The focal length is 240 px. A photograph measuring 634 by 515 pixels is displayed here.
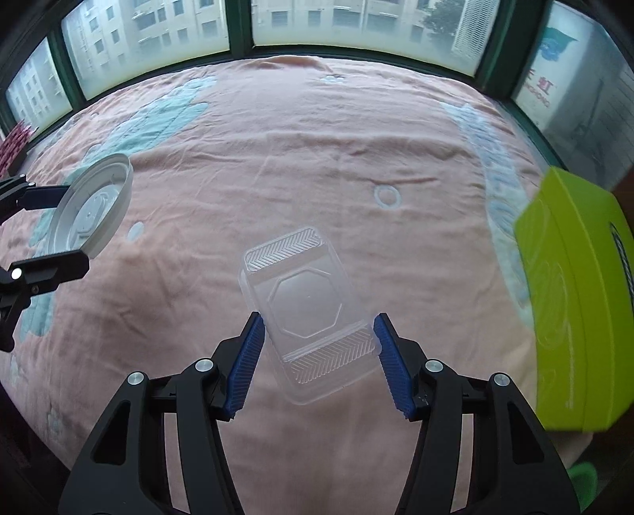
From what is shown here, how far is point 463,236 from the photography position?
18.4cm

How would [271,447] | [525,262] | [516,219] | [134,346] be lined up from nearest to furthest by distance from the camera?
1. [271,447]
2. [134,346]
3. [525,262]
4. [516,219]

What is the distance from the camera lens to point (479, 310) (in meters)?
0.153

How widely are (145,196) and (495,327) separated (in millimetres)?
336

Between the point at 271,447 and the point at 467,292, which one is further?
the point at 467,292

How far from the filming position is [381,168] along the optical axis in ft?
0.712

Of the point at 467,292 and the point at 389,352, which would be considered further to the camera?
the point at 467,292

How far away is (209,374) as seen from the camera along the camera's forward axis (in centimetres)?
6.6

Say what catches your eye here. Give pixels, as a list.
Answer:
- lime-green box (575, 297)

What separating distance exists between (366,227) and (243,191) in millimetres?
108

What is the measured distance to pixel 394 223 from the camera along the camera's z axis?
7.36 inches

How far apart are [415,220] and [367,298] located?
8.2 cm

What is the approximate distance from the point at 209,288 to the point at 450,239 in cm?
19.0

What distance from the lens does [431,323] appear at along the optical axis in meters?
0.149

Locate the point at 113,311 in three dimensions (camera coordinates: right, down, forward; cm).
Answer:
(-16.5, 4.5, 14.1)

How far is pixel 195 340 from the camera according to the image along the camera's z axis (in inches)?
5.45

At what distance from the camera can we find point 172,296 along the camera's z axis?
0.152 metres

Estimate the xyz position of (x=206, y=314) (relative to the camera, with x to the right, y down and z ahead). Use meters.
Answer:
(-0.075, 0.039, 0.147)
